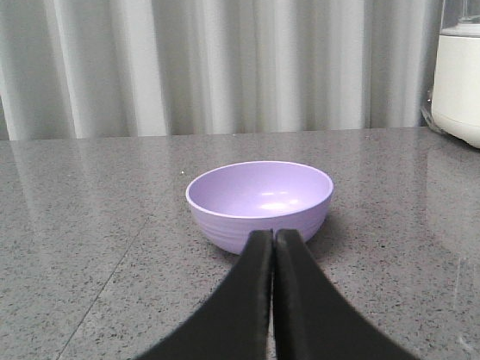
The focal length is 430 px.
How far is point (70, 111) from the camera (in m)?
0.807
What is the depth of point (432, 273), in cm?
34.7
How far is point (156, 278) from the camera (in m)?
0.355
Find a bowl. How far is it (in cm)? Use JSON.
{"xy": [238, 198], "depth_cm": 43.5}
